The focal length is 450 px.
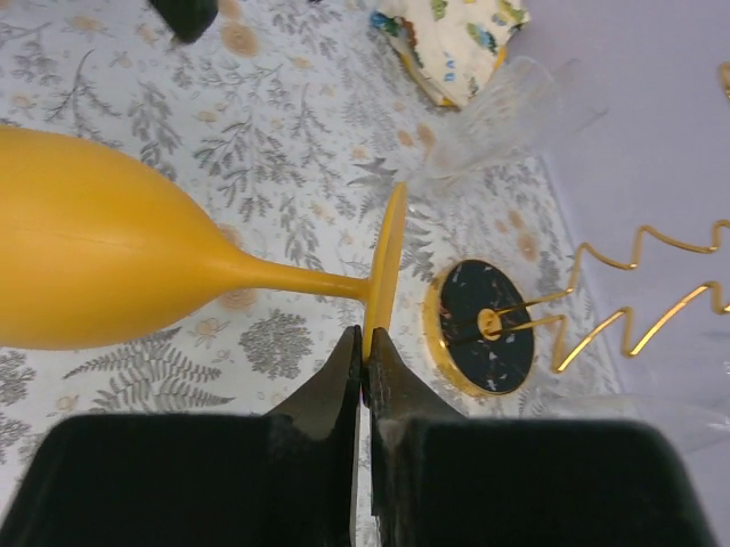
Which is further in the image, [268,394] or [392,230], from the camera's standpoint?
[268,394]

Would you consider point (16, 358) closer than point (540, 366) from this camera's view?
Yes

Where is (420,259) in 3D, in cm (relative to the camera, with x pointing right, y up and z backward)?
(5.6, 2.1, -49.3)

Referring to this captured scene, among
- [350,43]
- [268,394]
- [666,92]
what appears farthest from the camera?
[666,92]

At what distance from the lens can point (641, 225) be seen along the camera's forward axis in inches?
24.55

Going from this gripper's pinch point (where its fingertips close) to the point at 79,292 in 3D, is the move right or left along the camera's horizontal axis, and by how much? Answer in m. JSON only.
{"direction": "left", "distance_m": 0.085}

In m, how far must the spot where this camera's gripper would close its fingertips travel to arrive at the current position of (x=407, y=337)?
0.305

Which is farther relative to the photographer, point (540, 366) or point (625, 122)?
point (625, 122)

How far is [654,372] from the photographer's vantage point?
24.75 inches

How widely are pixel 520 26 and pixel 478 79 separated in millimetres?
222

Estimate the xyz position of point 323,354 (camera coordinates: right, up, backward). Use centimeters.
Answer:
(-4.0, -6.7, -39.3)

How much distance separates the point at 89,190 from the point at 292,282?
6.6 centimetres

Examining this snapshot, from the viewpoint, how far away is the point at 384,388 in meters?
0.092

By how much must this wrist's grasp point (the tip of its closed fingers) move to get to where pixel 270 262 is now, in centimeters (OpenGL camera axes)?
(-3.3, 2.4, -0.5)

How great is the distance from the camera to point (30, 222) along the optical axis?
0.398ft

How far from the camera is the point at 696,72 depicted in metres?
0.554

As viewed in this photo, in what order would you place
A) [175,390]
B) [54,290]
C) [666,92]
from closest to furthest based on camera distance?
[54,290] < [175,390] < [666,92]

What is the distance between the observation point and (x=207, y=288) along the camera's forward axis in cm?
15.0

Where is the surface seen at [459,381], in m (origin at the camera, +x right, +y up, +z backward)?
(0.092, -0.105, -0.456)

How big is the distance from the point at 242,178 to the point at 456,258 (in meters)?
0.259

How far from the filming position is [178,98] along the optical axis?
0.391 metres

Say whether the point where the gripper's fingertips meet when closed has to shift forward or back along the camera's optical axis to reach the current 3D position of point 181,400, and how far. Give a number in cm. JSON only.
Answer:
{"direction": "forward", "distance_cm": 17.1}

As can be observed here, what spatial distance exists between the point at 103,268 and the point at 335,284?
70 mm

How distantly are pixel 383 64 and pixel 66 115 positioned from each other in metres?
0.367

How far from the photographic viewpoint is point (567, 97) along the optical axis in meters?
0.353

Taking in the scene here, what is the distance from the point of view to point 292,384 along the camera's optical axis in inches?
14.54

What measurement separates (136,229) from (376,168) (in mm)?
388
